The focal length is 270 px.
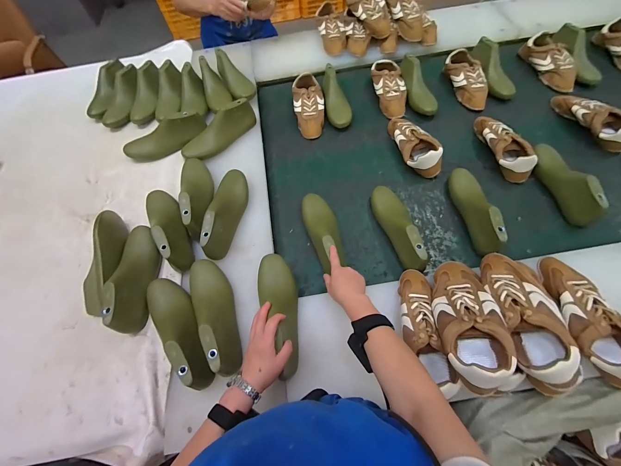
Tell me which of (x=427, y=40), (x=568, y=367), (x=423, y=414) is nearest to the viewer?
(x=423, y=414)

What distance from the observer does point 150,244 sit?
0.66 meters

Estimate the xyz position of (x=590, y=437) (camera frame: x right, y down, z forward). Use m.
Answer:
(0.562, 0.410, 0.534)

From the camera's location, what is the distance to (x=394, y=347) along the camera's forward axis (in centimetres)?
39.0

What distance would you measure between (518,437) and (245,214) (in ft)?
2.41

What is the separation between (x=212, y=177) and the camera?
0.77 meters

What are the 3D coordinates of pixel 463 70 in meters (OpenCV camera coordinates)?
(0.518, -0.550, 0.900)

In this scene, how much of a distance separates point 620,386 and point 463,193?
0.47 meters

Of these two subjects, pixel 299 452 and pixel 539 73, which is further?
pixel 539 73

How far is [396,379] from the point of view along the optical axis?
368mm

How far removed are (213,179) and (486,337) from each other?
0.74m

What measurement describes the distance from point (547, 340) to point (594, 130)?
71.6 cm

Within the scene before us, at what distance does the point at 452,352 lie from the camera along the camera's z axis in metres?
0.45

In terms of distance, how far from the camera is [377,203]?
2.369ft

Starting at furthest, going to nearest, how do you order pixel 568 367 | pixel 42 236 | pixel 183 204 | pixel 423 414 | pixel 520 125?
1. pixel 520 125
2. pixel 42 236
3. pixel 183 204
4. pixel 568 367
5. pixel 423 414

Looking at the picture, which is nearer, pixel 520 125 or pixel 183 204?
pixel 183 204

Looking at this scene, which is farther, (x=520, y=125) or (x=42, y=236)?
(x=520, y=125)

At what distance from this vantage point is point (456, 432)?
0.29 metres

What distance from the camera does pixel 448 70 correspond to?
3.097 feet

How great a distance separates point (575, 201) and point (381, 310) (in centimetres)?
58.4

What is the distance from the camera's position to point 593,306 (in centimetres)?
50.5

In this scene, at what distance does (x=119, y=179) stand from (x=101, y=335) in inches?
17.63

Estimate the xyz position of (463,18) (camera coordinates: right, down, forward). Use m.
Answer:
(0.619, -0.866, 1.075)
